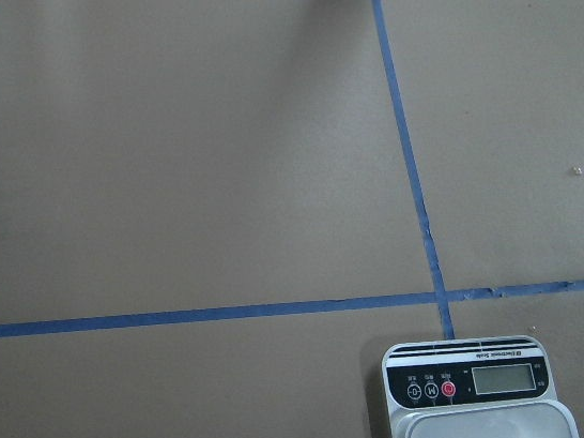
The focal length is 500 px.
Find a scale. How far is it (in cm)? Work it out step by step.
Pixel: (473, 404)
Edges: (392, 436), (568, 410)
Apparent span = sqrt((568 - 392)^2 + (436 - 410)^2) = 178 px
Physical span: about 14.6 cm
Depth = focal length * physical span / apparent span = 500 * 14.6 / 178 = 41.0 cm
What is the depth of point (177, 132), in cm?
45.8
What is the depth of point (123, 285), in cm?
41.3
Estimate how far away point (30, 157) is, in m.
0.43
